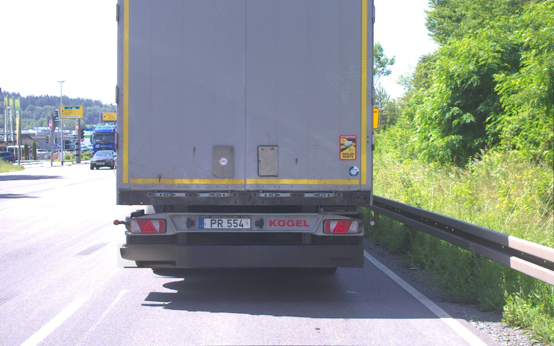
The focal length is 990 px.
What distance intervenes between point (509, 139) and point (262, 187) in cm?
1997

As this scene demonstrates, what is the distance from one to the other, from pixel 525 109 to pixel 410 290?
1591cm

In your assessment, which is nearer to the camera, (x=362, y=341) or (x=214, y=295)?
(x=362, y=341)

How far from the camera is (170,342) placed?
26.2 feet

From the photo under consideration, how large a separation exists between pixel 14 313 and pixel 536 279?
4798mm

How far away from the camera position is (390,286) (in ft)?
38.3

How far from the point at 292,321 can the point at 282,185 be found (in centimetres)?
132

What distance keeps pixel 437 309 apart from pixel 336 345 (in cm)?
222

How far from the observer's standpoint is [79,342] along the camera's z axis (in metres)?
7.98

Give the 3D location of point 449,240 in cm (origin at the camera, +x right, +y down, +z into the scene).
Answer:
(218, 88, 1232)

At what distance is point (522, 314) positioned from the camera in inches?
349

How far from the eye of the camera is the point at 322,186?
9.71 meters

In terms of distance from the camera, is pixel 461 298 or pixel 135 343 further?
pixel 461 298

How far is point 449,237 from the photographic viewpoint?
12.3 meters

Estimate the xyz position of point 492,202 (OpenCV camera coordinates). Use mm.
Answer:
(4675, 700, 21252)

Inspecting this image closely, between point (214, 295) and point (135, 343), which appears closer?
point (135, 343)

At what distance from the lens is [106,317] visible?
924 cm

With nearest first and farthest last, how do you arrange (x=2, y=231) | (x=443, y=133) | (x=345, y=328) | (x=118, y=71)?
(x=345, y=328) → (x=118, y=71) → (x=2, y=231) → (x=443, y=133)

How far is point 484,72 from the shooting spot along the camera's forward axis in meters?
28.7

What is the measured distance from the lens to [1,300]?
10119 mm

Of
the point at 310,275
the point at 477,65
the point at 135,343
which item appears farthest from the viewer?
the point at 477,65

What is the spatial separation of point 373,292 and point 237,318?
173 centimetres

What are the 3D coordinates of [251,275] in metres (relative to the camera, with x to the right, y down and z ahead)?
(-0.30, 1.33, 12.43)
